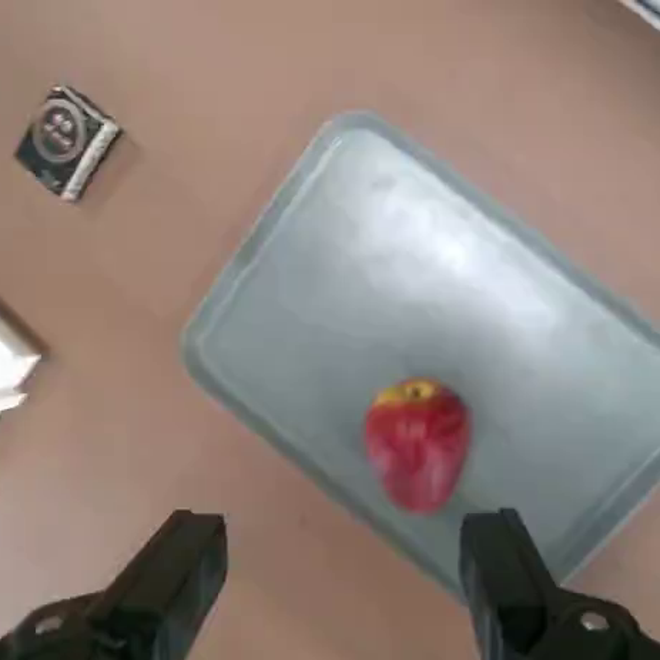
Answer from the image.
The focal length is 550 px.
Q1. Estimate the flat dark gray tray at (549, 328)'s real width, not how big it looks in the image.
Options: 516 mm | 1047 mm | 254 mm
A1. 254 mm

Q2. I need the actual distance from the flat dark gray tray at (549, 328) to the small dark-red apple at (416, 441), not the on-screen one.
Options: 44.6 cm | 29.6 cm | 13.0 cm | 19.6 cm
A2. 13.0 cm

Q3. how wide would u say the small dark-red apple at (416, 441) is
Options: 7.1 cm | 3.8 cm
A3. 7.1 cm

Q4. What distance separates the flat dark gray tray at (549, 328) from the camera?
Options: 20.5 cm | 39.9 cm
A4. 39.9 cm

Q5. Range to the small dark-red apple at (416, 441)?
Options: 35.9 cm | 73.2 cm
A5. 35.9 cm

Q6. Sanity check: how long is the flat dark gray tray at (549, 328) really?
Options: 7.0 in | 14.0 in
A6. 14.0 in

